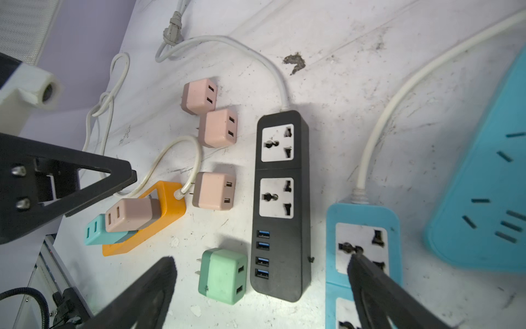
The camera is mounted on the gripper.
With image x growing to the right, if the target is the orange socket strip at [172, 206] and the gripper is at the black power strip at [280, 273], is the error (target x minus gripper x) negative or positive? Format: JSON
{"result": "negative"}
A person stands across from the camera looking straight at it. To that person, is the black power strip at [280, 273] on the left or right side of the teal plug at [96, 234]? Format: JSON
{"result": "left"}
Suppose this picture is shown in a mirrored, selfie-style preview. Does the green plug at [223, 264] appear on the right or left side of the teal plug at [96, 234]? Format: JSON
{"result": "left"}
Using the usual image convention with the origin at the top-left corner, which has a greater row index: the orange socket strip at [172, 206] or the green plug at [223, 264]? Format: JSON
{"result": "the green plug"}
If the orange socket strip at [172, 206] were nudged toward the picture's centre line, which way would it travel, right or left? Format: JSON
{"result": "right"}
